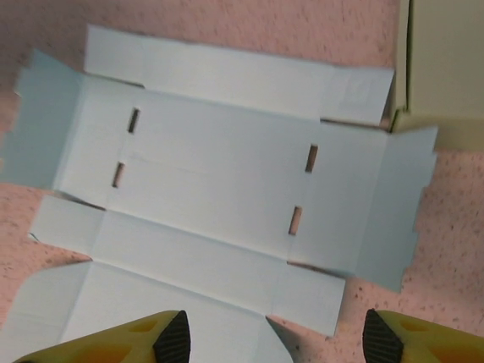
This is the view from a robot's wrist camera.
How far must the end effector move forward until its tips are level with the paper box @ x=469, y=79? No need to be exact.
6 inches.
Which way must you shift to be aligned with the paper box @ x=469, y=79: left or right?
Right.
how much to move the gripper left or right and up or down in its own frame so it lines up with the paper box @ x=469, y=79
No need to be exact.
5 inches to the right, then 2 inches up.
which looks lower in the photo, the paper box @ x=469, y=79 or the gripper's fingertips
The gripper's fingertips.
